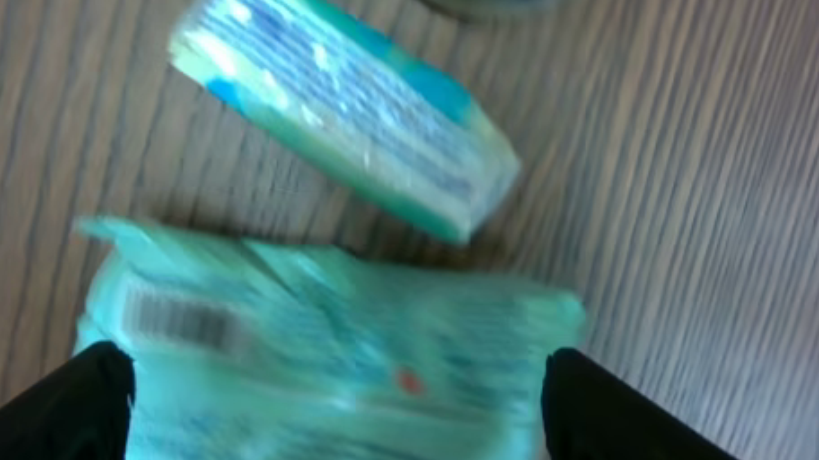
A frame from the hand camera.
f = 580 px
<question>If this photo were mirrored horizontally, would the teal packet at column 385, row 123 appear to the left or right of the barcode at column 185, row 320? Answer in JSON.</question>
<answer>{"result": "left"}</answer>
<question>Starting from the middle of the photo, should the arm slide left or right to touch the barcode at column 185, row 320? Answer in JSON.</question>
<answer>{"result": "left"}</answer>
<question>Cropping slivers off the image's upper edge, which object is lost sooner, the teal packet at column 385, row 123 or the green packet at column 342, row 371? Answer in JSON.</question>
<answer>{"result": "the teal packet"}</answer>
